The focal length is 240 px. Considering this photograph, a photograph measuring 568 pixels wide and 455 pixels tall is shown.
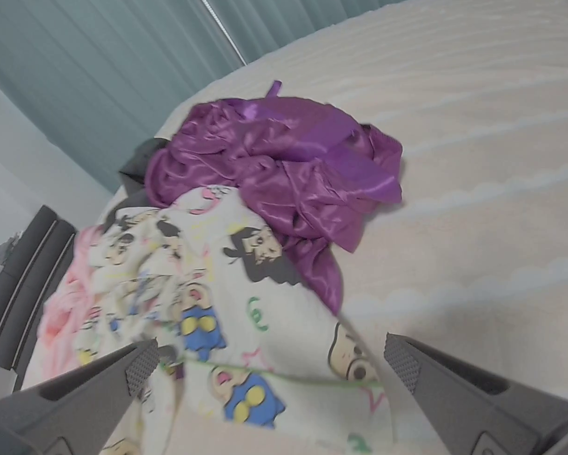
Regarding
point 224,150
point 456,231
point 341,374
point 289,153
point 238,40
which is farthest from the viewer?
point 238,40

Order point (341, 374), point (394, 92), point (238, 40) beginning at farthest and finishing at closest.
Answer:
point (238, 40) > point (394, 92) > point (341, 374)

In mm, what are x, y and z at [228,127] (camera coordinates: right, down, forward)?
(-66, -119, 269)

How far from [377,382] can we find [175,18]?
1.503 metres

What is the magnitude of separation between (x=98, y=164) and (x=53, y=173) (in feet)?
1.299

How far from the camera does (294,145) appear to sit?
0.213 m

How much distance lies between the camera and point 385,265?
0.172 m

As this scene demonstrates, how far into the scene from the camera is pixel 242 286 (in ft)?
0.515

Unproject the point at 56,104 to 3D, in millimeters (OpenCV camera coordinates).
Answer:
(-1622, -885, 1158)

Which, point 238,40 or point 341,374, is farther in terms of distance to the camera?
point 238,40

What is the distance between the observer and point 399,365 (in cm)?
8.2

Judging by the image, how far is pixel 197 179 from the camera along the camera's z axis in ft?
0.847

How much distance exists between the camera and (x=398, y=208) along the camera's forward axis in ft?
0.633

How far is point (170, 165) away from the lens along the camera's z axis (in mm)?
275

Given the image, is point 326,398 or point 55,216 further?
point 55,216

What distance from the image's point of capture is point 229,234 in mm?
171

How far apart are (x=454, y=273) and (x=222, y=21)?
1.371 metres

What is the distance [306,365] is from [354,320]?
0.046 metres

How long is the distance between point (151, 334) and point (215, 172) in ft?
0.571

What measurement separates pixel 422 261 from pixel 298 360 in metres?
0.108

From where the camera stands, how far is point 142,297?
0.617ft

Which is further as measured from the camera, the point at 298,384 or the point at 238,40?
the point at 238,40

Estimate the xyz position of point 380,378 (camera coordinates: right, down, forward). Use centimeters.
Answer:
(6.0, 9.2, 12.9)
